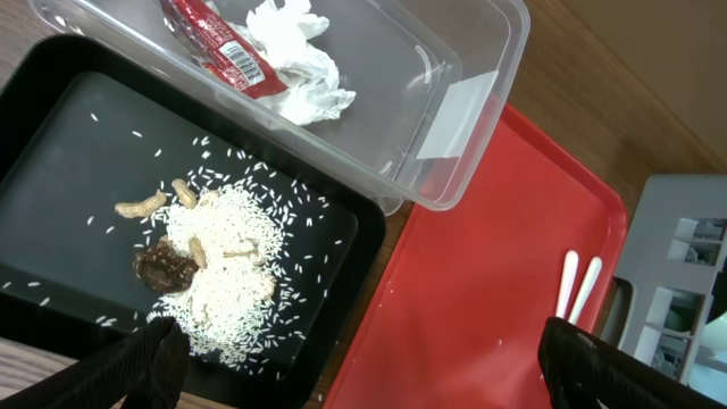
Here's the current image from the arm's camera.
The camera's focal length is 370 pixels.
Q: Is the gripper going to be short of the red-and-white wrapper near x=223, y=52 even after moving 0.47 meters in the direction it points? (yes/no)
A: no
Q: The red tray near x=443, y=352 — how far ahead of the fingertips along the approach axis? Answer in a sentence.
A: The forward distance from the fingertips along the tool axis to the red tray near x=443, y=352 is 0.207 meters.
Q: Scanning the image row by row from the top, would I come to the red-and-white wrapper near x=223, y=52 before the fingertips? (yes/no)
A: Yes.
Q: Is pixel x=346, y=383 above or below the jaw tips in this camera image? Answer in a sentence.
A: In the camera image, pixel x=346, y=383 is below the jaw tips.
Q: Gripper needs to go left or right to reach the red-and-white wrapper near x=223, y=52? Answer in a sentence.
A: Relative to my fingers, the red-and-white wrapper near x=223, y=52 is on my left.
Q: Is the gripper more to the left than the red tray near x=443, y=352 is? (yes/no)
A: yes
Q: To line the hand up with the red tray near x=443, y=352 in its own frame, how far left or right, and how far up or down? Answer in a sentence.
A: The in-plane displacement from the gripper axis to the red tray near x=443, y=352 amounts to 0.083 meters right and 0.235 meters down.
